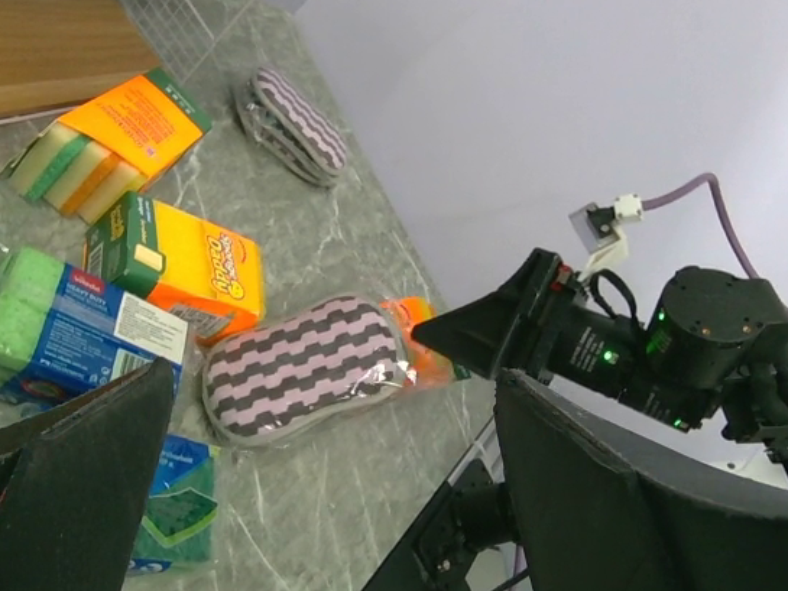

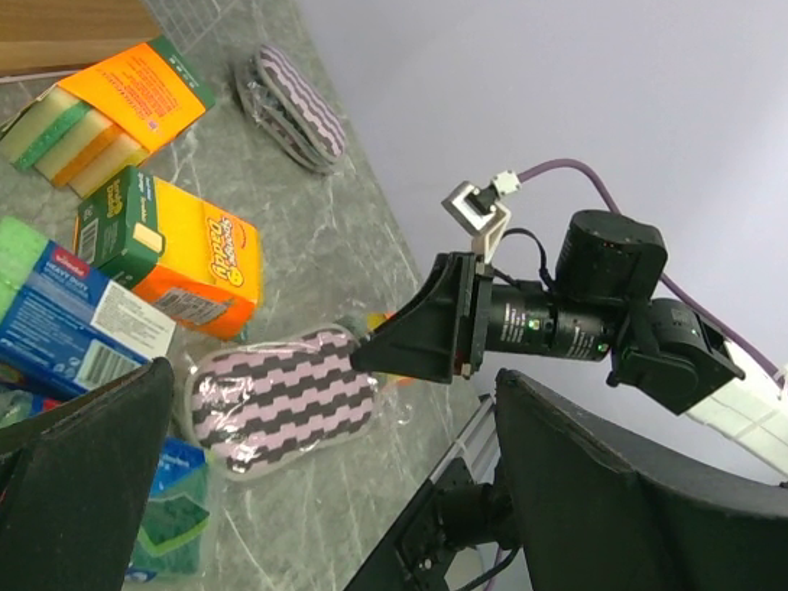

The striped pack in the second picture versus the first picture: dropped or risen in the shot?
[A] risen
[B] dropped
B
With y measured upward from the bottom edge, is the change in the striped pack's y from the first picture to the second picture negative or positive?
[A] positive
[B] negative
B
